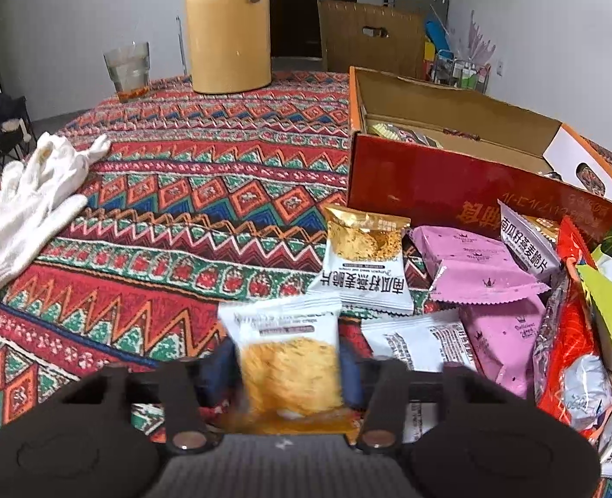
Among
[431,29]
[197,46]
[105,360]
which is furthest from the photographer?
[431,29]

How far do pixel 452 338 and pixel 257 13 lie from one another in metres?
0.511

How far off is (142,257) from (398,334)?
0.573 ft

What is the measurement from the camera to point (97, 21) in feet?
6.278

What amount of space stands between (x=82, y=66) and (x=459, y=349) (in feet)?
11.612

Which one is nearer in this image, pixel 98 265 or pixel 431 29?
pixel 98 265

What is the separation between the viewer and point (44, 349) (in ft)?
0.484

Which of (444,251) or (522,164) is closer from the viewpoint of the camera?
(444,251)

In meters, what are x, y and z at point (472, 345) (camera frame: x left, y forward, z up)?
(-0.096, 0.162, -0.054)

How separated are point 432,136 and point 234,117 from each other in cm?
25.6

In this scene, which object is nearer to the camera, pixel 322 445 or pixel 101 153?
pixel 322 445

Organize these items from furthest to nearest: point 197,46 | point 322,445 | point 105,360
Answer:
point 197,46 → point 105,360 → point 322,445

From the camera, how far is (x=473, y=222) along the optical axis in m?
0.229

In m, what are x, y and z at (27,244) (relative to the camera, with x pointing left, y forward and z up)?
(0.242, 0.205, 0.008)

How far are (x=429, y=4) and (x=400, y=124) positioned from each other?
2.807 metres

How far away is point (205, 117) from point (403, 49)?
91.7cm

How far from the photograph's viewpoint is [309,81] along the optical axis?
1.743 feet

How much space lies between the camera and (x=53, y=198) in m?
0.242

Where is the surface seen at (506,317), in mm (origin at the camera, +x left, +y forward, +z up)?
(-118, 160, -38)

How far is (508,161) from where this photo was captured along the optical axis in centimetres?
35.9

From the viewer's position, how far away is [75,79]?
2.295 metres

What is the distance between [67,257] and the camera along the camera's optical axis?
204 mm

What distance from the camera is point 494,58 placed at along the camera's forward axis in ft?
4.856
